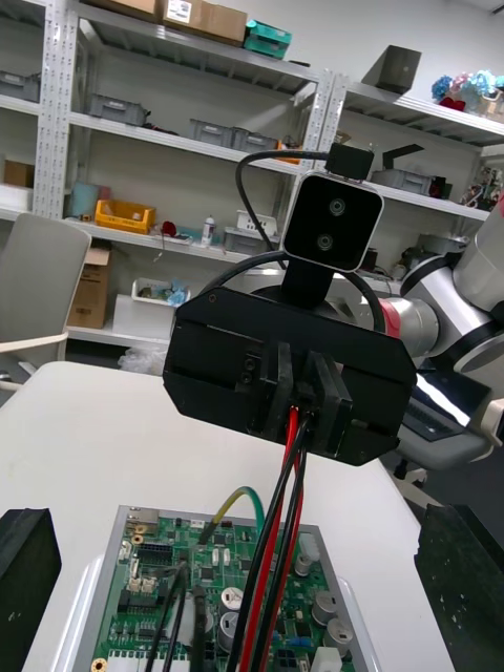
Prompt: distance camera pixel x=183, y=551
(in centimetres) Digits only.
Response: 34.0

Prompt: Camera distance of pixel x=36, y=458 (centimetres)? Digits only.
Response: 61.6

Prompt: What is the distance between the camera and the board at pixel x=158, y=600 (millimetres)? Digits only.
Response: 294

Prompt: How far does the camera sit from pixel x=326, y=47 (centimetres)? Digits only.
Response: 234.8

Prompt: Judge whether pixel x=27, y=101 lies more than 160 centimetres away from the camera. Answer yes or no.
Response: Yes.

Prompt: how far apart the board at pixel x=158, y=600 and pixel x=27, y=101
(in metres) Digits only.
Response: 2.474

